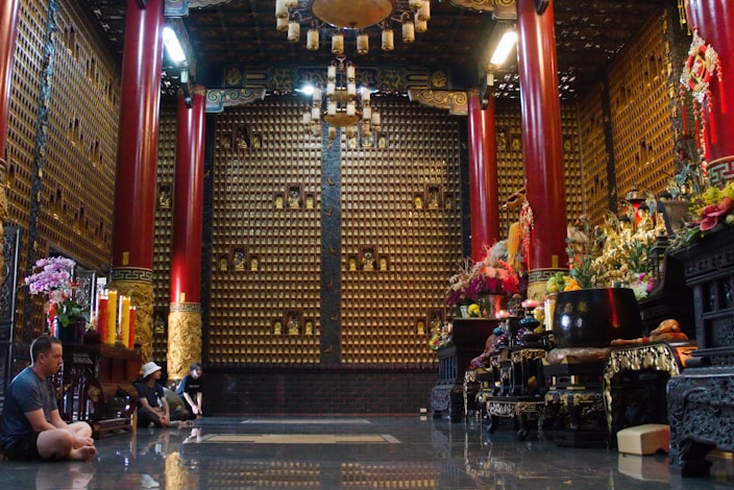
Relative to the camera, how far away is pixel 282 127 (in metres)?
18.5

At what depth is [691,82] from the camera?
5.70 metres

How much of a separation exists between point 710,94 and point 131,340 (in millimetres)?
7568

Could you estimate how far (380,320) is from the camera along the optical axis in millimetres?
17586

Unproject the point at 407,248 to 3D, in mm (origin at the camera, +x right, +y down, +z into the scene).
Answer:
(949, 84, 18058)

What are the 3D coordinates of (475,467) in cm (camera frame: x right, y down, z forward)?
(60, 123, 422)

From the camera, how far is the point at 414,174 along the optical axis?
60.4 feet

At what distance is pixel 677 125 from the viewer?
13.5m

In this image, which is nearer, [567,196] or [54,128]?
[54,128]

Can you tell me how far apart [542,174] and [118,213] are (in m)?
6.41

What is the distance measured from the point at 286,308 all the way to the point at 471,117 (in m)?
6.08

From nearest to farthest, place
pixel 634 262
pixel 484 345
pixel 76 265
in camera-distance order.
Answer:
pixel 634 262 < pixel 484 345 < pixel 76 265

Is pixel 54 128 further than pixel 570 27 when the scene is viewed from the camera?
No

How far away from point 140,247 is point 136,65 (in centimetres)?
282

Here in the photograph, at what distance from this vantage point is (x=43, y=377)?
186 inches

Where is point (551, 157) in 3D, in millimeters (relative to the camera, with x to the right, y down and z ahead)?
(2816, -1337, 11677)

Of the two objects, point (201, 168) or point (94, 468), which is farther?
point (201, 168)

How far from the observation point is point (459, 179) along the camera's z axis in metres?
18.4

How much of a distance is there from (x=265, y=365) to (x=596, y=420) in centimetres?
1174

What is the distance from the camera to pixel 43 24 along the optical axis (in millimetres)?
12067

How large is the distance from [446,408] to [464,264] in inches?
258

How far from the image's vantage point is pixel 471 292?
1175 centimetres

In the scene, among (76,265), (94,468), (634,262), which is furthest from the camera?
(76,265)
